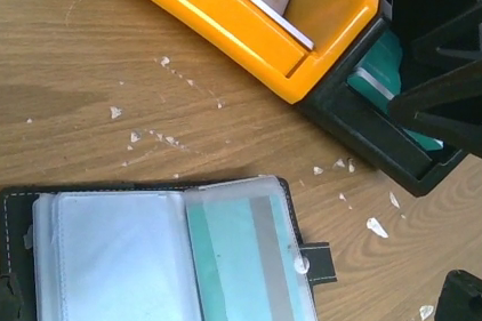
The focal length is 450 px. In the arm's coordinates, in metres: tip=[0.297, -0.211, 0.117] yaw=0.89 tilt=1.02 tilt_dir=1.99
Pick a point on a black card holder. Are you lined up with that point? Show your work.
Black card holder: at (15, 200)
Spot straight below the gripper: (76, 320)
Offset right in the picture ≈ -0.027 m
Offset up in the picture ≈ 0.044 m
Picture right, in the arm's axes = (cos(yaw), sin(yaw)) = (cos(0.89), sin(0.89)) = (0.629, 0.777)
Picture up, in the arm's axes = (-sin(yaw), cos(yaw)) = (-0.777, 0.629)
Move = offset right * picture right + offset up * picture up = -0.027 * (0.629, 0.777) + 0.044 * (-0.777, 0.629) = (-0.051, 0.007) m
Target = tip + move = (0.297, -0.211) + (-0.051, 0.007) = (0.246, -0.204) m
Length of the move = sqrt((-0.051)^2 + 0.007^2) = 0.051 m
Lined up (within 0.02 m)? 0.051 >= 0.02, so no
